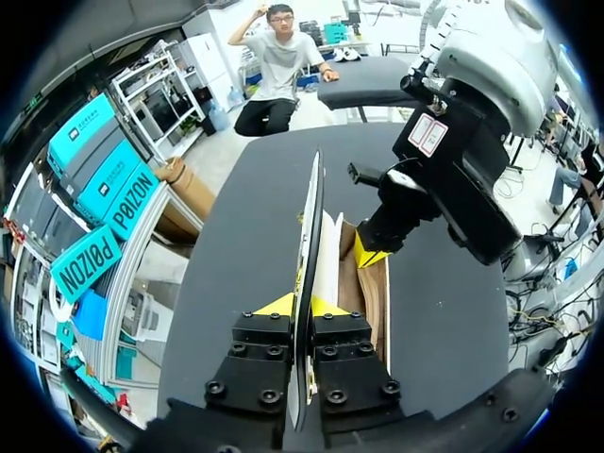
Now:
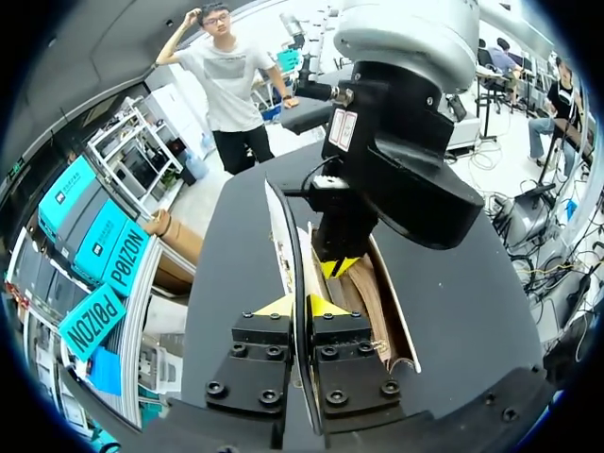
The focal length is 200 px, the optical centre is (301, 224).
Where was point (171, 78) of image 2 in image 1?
[210, 28]
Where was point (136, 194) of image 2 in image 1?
[152, 136]
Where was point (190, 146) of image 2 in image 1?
[216, 97]
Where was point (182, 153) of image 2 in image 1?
[207, 102]
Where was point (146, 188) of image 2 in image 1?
[164, 131]
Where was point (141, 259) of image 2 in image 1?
[146, 203]
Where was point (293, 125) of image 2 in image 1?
[329, 100]
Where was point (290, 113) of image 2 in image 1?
[328, 87]
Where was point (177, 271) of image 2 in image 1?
[181, 221]
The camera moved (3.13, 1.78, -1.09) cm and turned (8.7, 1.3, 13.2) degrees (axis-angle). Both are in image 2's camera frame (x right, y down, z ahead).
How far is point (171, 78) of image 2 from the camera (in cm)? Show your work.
In image 1: (210, 28)
Lens distortion: too large to triangulate
Depth by eye ≈ 273.4 cm
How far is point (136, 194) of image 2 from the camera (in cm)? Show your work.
In image 1: (152, 136)
Lens distortion: too large to triangulate
Depth by eye ≈ 226.0 cm
